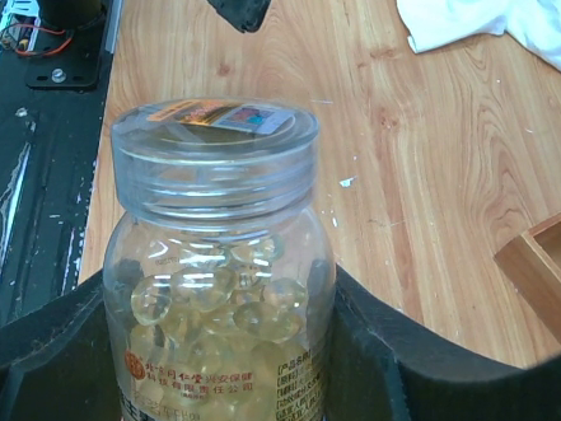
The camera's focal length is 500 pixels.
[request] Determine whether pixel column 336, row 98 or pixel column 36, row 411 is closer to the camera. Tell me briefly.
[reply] Pixel column 36, row 411 is nearer.
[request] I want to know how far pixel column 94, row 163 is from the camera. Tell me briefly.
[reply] Its depth is about 43.7 cm.
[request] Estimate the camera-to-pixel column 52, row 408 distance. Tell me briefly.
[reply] It's about 7.9 cm away.
